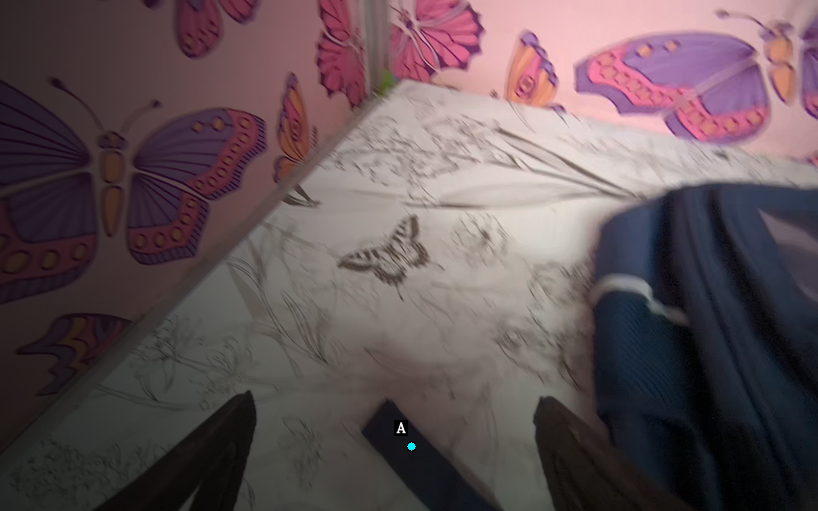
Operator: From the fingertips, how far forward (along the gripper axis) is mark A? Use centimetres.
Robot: 4.2
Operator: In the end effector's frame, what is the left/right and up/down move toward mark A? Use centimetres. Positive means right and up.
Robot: [1.0, -9.0]
